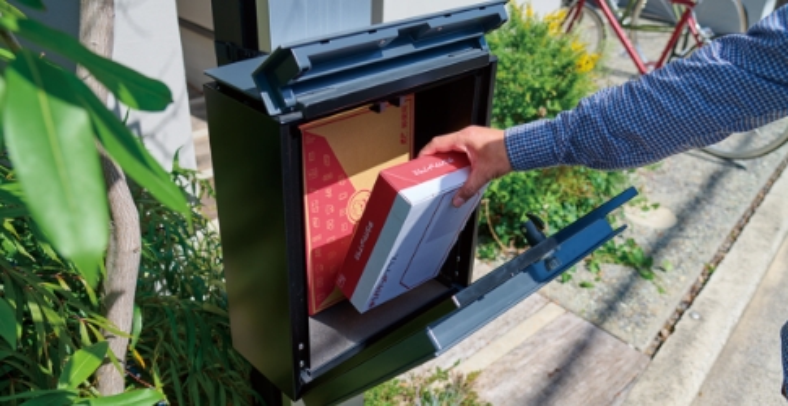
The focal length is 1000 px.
closer to viewer the green leaf at x=129, y=151 vs the shirt cuff: the green leaf
range the mailbox slot opening at x=458, y=265 to the green leaf at x=129, y=151: 0.75m
camera range gap the mailbox slot opening at x=458, y=265 over the spot at x=312, y=159: 0.21m
measured depth of the red cardboard box at x=345, y=184: 1.25m
the shirt cuff at x=532, y=146 distance from the red cardboard box at x=345, y=184: 0.24m
